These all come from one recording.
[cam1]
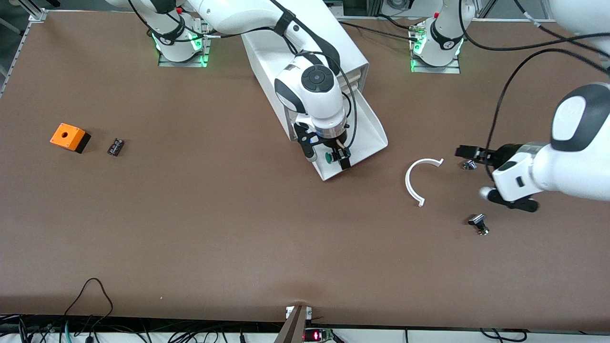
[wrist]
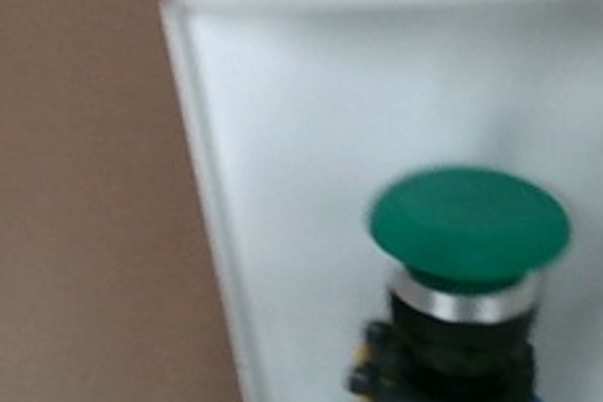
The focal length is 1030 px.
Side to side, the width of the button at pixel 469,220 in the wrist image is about 4.0 cm.
